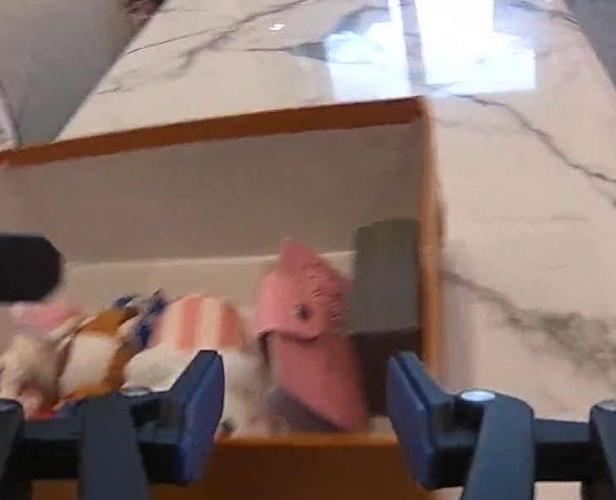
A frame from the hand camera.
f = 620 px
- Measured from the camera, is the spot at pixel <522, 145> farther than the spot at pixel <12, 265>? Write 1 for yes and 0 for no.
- 1
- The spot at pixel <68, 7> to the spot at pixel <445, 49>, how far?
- About 1.064 meters
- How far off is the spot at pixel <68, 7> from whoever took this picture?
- About 1.332 meters
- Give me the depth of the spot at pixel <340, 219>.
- About 0.409 meters
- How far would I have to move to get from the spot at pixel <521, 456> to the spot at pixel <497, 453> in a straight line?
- About 0.003 meters
